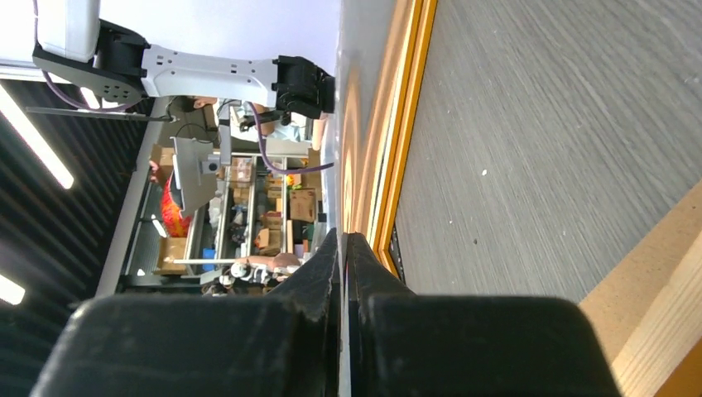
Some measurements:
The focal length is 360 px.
For this image, determine the depth of the spot at (619, 241).
[1] 15.1 centimetres [2] 7.8 centimetres
1

what's the real distance the spot at (265, 103) to the spot at (593, 223)
[1] 52.1 centimetres [2] 103.9 centimetres
1

Of the two, the spot at (82, 288) and the spot at (265, 103), which one is farther back?
[1] the spot at (82, 288) [2] the spot at (265, 103)
1

Given the spot at (622, 101) and the spot at (69, 126), return the one farther from the camera.
[1] the spot at (622, 101) [2] the spot at (69, 126)
2

So which is further, the spot at (535, 174) or the spot at (593, 223)?
[1] the spot at (593, 223) [2] the spot at (535, 174)
2

Give me the direct distance from the spot at (535, 174) to the spot at (69, 126).
[1] 662.9 centimetres [2] 276.8 centimetres [3] 428.3 centimetres
3

Checking: how far is the spot at (82, 288) from the spot at (622, 101)?
[1] 1477.5 centimetres [2] 2671.2 centimetres [3] 452.0 centimetres [4] 817.3 centimetres
3

